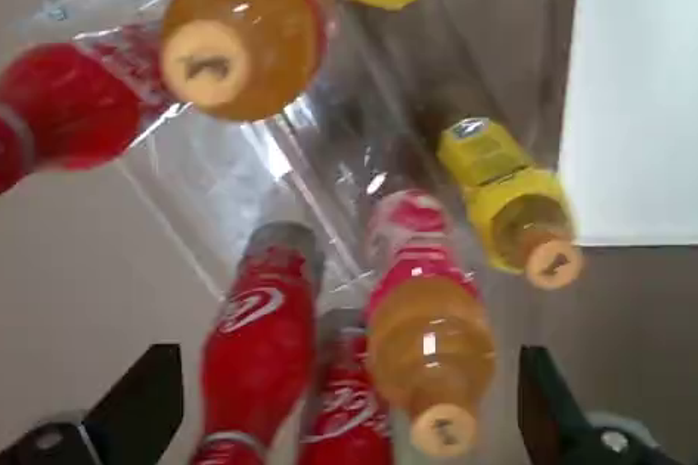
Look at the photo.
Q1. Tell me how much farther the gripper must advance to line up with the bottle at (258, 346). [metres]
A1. 0.090 metres.

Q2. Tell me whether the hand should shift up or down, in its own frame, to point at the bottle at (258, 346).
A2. Down.

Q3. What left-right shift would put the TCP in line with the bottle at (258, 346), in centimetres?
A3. Left: 4.9 centimetres.

